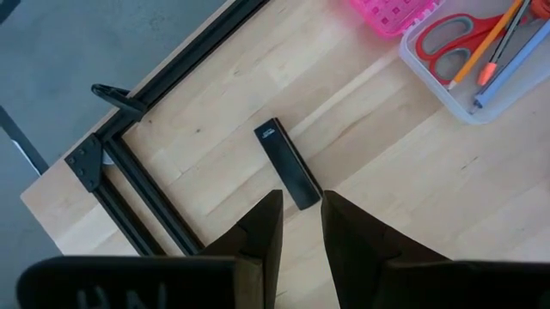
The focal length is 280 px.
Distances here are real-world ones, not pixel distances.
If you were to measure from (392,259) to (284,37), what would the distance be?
0.355 meters

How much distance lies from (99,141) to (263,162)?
23.0 cm

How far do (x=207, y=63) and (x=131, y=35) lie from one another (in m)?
1.112

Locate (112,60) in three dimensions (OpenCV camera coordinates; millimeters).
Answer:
(-758, -444, 1264)

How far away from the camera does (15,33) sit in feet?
4.340

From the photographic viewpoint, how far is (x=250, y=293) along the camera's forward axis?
4.8cm

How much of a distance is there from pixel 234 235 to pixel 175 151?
0.350 meters

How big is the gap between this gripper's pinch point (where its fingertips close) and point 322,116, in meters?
0.268

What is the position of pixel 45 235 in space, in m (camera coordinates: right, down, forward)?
(-1.142, 0.388, 1.358)

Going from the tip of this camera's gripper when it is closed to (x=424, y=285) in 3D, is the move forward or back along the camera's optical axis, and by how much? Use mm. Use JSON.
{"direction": "back", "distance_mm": 67}

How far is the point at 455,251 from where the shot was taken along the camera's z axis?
348 millimetres

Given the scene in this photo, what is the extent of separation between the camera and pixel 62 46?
4.249 feet

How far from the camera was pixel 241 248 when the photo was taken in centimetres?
6.3

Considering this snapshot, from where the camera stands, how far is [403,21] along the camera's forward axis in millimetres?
336

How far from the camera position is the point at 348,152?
1.183ft

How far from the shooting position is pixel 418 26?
1.073 ft

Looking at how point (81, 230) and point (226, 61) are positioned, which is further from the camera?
point (81, 230)

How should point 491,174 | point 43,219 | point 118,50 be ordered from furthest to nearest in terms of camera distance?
1. point 118,50
2. point 43,219
3. point 491,174

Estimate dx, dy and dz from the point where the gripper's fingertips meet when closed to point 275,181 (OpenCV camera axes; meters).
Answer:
(-0.013, 0.014, 0.266)

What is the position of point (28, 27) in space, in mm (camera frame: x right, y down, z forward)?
(-1182, -619, 1312)

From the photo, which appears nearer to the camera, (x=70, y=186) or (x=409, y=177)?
(x=409, y=177)

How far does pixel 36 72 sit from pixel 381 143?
1.656m

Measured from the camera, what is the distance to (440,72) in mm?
335

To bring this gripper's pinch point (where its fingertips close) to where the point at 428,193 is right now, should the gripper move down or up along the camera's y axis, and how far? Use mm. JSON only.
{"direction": "down", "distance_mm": 27}

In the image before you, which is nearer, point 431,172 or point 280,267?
point 431,172

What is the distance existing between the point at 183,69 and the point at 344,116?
22.4cm

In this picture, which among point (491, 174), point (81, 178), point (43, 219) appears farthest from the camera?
point (43, 219)
